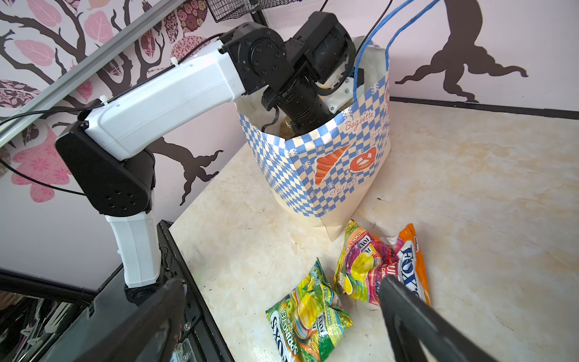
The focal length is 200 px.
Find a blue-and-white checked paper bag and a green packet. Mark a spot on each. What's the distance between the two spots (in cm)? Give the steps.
Blue-and-white checked paper bag: pixel (322, 200), depth ≈ 34.2 cm
Green packet: pixel (308, 319), depth ≈ 33.1 cm
Gap across the image ≈ 18.3 cm
Depth gap = 34.2 - 33.1 = 1.1 cm
Distance = √(gap across the image² + depth gap²) = √(18.3² + 1.1²) = 18.3 cm
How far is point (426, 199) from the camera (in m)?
0.40
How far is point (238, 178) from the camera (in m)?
0.69
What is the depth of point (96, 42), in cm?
51.0
